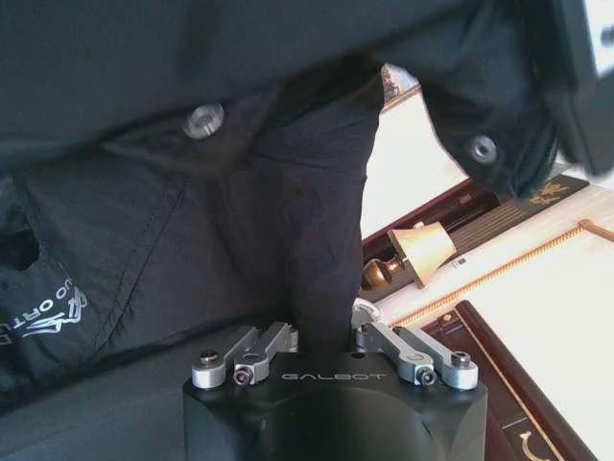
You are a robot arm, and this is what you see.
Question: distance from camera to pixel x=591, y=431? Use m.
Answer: 1.27

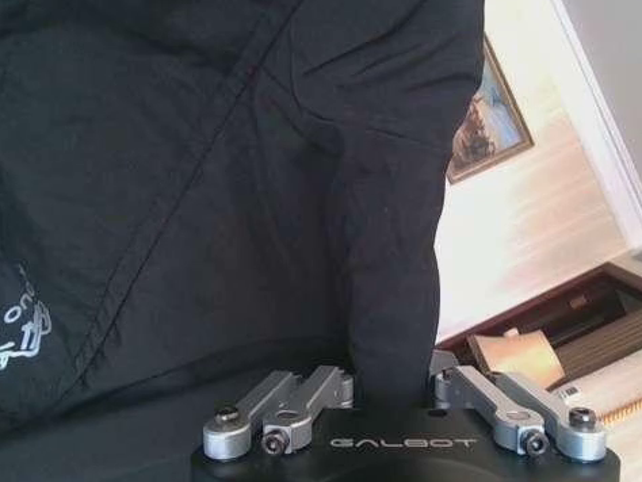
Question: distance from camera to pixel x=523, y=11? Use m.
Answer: 3.35

